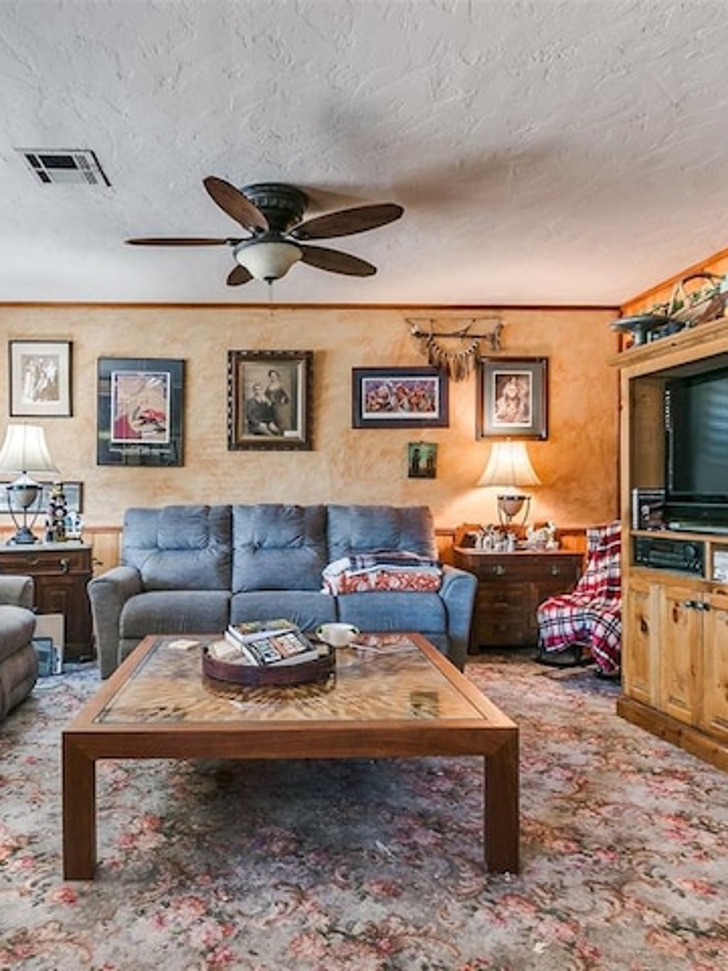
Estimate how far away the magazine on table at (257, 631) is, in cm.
255.9
